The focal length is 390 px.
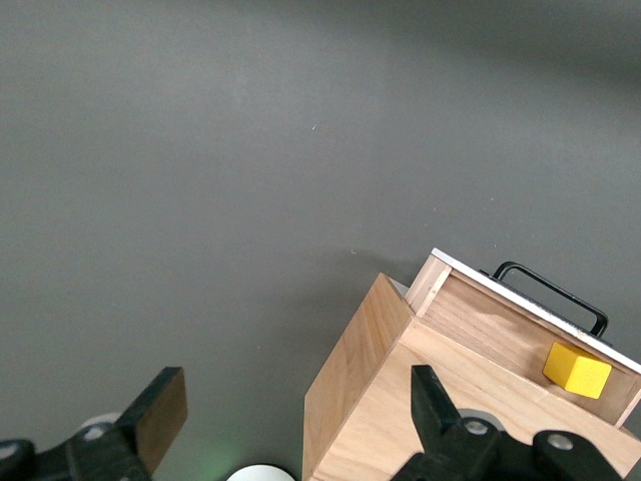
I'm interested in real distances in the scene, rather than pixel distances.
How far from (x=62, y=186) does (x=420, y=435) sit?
2.141 ft

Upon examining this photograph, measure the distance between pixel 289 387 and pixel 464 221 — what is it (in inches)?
15.98

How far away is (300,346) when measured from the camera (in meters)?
0.659

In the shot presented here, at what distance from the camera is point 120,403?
670 millimetres

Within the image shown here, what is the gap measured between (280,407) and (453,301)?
36.5 centimetres

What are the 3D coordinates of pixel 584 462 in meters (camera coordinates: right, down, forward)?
(0.061, 0.051, 0.090)

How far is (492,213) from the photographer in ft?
2.053

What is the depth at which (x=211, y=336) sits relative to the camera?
0.650 meters

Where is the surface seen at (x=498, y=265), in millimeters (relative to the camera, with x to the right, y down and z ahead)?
(290, 34, 642)

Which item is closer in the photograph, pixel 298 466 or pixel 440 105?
pixel 440 105

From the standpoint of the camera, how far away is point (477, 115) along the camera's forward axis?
0.594m

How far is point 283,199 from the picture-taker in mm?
610

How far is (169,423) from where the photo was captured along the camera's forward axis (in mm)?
136

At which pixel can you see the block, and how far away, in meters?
(577, 369), 0.485 meters

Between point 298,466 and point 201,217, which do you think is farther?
point 298,466

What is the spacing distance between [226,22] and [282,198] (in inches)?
10.49

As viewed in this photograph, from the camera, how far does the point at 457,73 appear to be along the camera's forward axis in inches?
22.89
